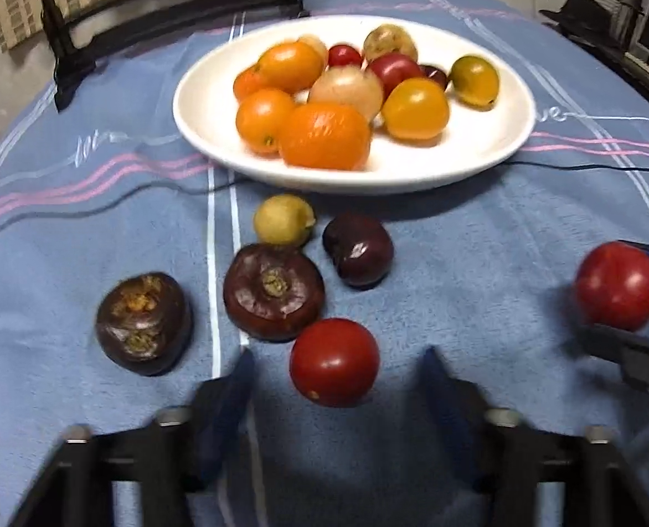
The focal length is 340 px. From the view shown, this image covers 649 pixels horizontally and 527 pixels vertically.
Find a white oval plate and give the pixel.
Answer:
(503,133)

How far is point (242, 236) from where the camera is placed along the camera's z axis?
0.168 metres

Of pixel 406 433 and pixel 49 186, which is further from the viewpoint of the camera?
pixel 49 186

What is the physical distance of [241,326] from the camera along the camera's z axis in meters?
0.132

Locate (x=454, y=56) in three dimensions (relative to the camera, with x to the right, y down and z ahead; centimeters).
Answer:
(11.5, -18.6, 24.8)

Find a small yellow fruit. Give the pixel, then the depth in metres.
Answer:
[283, 220], 0.150 metres

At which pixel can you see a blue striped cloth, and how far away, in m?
(503, 256), 0.154 m

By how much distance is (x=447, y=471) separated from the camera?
10.2 centimetres

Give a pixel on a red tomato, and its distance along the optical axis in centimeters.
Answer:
(334,362), 10.8 centimeters

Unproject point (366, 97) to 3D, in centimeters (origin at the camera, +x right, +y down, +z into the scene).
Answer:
(2.3, -9.2, 17.3)

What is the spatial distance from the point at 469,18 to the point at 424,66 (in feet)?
0.881

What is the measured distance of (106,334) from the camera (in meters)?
0.117

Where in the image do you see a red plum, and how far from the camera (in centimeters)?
(617, 285), 8.7 centimeters

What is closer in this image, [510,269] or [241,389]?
[241,389]

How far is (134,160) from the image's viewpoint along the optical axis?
7.89 inches

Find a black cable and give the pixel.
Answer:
(612, 167)

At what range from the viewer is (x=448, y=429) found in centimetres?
7.7

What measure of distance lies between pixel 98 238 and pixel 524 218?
24.8 cm

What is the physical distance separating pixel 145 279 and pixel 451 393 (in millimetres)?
127

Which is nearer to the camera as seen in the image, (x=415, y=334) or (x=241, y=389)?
(x=241, y=389)

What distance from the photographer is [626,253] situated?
0.296 feet

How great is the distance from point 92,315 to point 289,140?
0.435ft

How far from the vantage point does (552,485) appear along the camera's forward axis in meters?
0.090
